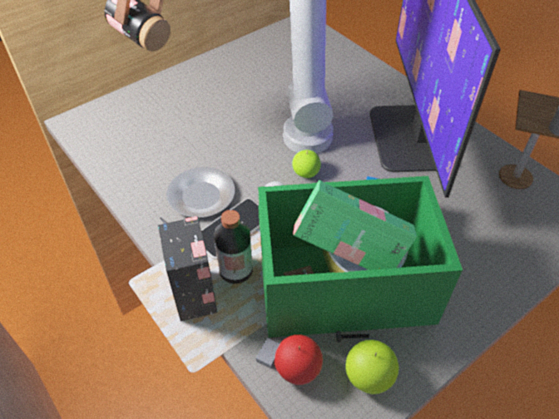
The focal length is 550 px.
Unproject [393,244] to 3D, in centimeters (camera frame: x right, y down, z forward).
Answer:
(17.7, 5.5, 86.1)

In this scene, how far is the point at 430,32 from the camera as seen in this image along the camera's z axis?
110.0 cm

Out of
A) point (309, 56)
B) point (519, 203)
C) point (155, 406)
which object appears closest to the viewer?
point (309, 56)

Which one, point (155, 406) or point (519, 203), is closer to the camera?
point (519, 203)

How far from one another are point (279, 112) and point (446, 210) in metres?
0.465

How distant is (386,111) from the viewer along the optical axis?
133.1 centimetres

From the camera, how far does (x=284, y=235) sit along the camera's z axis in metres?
1.047

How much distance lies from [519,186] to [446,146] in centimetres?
25.7

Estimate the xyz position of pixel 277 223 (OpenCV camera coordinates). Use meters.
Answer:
(-0.004, 0.025, 1.017)

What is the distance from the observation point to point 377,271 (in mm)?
841

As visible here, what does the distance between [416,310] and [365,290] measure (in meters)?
0.121

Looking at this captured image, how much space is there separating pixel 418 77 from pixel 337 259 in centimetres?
50.3

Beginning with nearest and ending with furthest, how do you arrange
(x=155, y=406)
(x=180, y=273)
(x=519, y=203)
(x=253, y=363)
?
(x=180, y=273) → (x=253, y=363) → (x=519, y=203) → (x=155, y=406)

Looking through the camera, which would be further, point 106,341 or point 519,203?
point 106,341

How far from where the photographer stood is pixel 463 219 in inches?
44.32

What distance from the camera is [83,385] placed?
1854mm

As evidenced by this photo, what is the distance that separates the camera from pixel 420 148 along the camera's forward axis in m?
1.248

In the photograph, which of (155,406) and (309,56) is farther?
(155,406)

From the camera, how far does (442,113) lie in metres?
1.045

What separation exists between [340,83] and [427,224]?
1.924 feet

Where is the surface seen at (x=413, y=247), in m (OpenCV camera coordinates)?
(0.254, 0.072, 1.046)

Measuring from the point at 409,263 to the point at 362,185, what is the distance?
20.1 centimetres

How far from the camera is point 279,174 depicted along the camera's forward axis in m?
1.209
